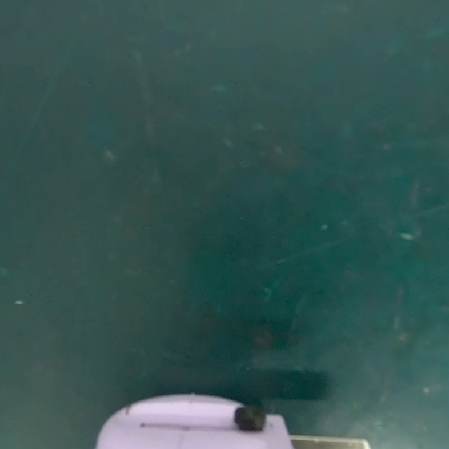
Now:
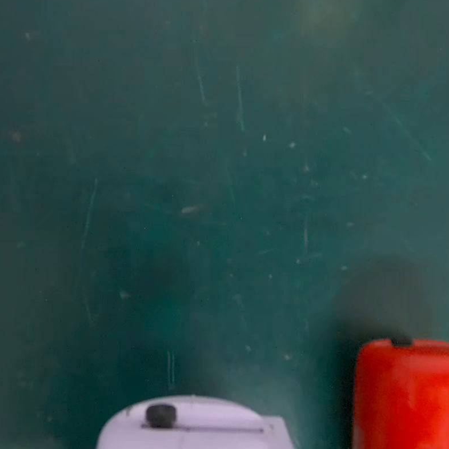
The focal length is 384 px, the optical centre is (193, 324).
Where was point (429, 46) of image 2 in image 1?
out of view
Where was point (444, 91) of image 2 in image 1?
out of view
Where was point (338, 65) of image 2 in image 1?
out of view
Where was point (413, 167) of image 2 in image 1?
out of view
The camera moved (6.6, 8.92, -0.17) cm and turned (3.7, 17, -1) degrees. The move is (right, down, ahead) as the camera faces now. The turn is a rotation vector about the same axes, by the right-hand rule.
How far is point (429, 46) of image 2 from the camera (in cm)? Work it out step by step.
In image 1: out of view, so can't triangulate
Depth by eye ≈ 12.1 cm
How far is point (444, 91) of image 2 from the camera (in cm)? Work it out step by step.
In image 1: out of view, so can't triangulate
Depth by eye ≈ 12.4 cm
